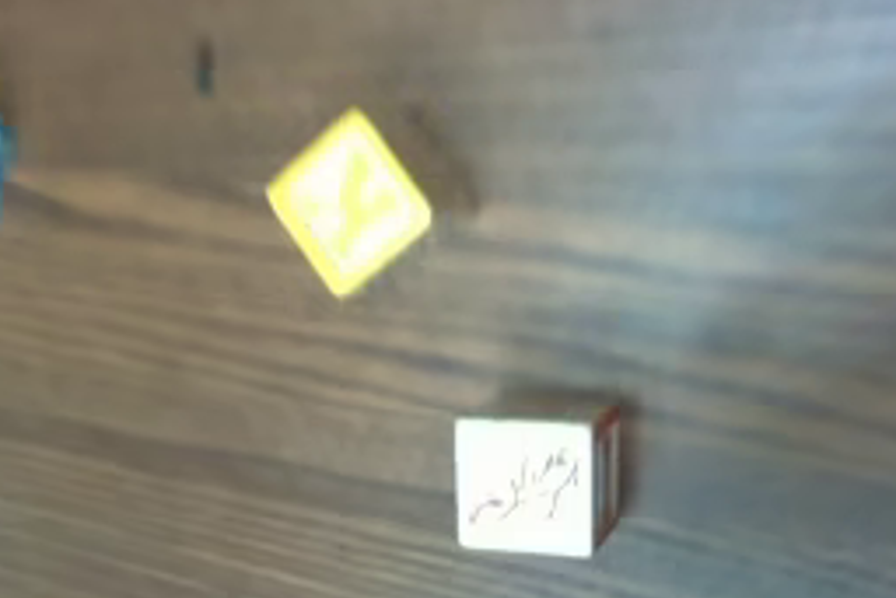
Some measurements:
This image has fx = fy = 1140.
> How about the yellow block at x=351, y=208, does it exceed 2 inches across?
no
> The yellow block at x=351, y=208 is how far from the camera?
9.8 inches.
